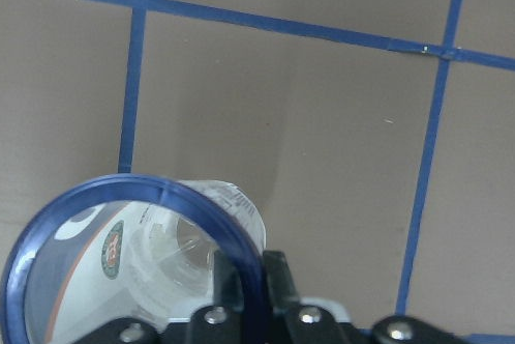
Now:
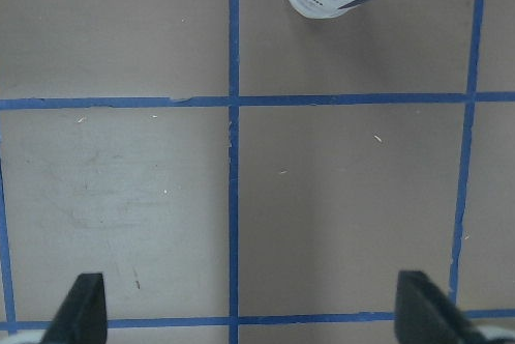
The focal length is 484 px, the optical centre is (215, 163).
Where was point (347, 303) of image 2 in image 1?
out of view
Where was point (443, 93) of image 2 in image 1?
[364, 328]
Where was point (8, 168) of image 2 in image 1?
out of view
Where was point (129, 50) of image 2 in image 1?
out of view
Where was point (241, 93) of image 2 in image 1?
hidden
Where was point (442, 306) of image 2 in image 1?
on the gripper
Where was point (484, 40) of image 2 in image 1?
[415, 272]
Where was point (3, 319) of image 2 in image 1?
out of view
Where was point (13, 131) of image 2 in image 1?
out of view
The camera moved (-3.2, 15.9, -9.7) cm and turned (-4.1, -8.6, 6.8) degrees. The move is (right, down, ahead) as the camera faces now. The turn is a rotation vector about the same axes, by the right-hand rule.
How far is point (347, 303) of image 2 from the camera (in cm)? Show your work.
In image 1: out of view, so can't triangulate
Depth ≈ 52.4 cm
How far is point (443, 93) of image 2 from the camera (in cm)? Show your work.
In image 1: (364, 328)
Lens distortion: small
Corrected for the turn = (364, 328) rotated by (4.1, 8.6, -6.8) degrees = (462, 275)
Shift in y = 275 - 93 = 182 px
Pixels from centre = 275 - 163 = 112 px
Depth = (focal length × move down - pixels from centre × move ahead) / shift = (484 × 15.9 - 112 × (-9.7)) / 182 = (7695.6 - (-1086.4)) / 182 = 8782 / 182 = 48.3 cm
